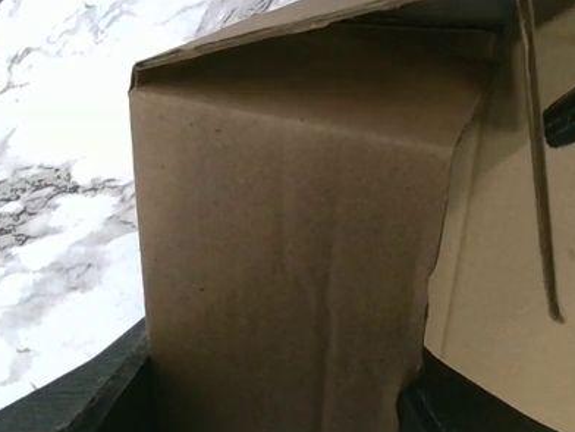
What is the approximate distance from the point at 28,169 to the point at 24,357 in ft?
0.27

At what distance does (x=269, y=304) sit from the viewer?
0.10 metres

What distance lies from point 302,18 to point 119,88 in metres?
0.10

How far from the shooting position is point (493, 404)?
0.286 ft

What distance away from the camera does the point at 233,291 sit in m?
0.10

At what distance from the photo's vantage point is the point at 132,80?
3.72 inches

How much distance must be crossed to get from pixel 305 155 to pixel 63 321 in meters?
0.18

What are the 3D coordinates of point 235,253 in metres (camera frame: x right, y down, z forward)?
(-0.008, 0.006, 0.097)

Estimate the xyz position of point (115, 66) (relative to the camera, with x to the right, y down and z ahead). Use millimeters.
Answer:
(-50, -43, 189)

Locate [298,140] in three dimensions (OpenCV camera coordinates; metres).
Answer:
(0.001, -0.010, 0.086)

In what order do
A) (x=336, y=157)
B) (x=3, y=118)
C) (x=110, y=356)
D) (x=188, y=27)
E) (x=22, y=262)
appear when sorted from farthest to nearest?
(x=22, y=262), (x=3, y=118), (x=188, y=27), (x=110, y=356), (x=336, y=157)

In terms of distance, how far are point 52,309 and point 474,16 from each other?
0.17 m

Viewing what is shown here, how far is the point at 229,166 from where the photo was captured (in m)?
0.09

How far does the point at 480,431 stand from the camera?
77 mm

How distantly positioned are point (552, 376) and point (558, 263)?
43 millimetres

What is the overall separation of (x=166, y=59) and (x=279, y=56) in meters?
0.02

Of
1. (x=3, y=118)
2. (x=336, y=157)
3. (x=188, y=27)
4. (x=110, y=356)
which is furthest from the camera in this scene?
(x=3, y=118)

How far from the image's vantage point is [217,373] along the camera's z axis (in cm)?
10.8

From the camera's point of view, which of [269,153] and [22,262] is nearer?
[269,153]

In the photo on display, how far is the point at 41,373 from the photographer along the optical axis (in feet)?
0.81

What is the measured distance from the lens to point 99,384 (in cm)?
9.6

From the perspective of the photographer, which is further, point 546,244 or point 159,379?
point 546,244

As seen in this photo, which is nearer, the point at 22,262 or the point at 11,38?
the point at 11,38
